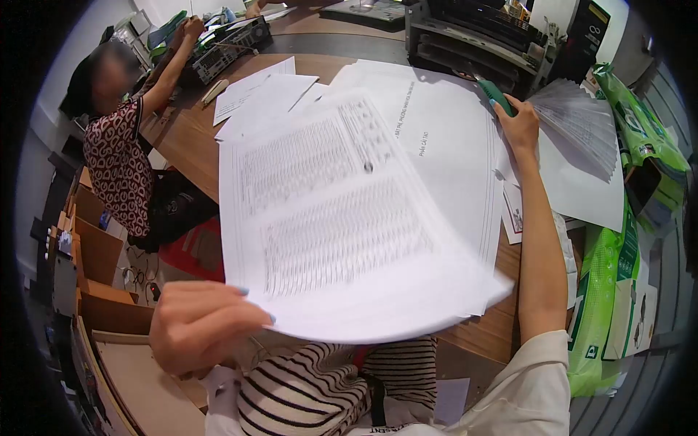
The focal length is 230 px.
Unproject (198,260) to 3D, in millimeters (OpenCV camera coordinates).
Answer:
(-874, 219, 982)

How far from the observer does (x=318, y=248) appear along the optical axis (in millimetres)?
259

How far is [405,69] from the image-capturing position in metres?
0.383

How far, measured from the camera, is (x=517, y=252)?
0.795 feet

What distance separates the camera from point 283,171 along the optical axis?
0.321 meters

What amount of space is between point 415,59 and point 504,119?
0.254 m

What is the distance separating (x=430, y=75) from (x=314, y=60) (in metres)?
0.277

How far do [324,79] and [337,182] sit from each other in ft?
0.863

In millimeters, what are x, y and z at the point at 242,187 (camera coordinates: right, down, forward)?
(-186, -54, 325)

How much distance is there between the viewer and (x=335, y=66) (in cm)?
40.8

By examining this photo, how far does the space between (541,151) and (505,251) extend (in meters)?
0.201

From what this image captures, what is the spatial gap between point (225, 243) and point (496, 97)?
1.660 feet

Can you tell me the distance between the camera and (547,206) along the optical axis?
218 millimetres

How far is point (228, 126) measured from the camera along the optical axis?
15.11 inches

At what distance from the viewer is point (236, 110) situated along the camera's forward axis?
40.2 cm

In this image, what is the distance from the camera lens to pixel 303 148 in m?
0.329

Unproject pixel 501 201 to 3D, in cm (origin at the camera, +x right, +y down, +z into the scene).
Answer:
(19.9, -2.7, 26.7)
